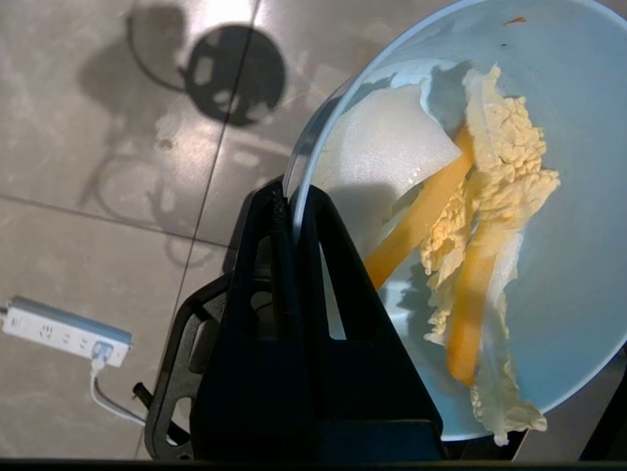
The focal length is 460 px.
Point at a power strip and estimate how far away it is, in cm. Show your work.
Position in the image: (43, 324)
Edges: (7, 313), (128, 350)
Span in the image = sqrt((128 - 7)^2 + (350 - 313)^2) = 127 px
True span ≈ 21.4 cm
Distance = focal length * true span / span in the image = 460 * 21.4 / 127 = 77.5 cm
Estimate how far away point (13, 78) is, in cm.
67.1
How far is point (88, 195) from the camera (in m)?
0.75
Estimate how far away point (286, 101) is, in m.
0.73
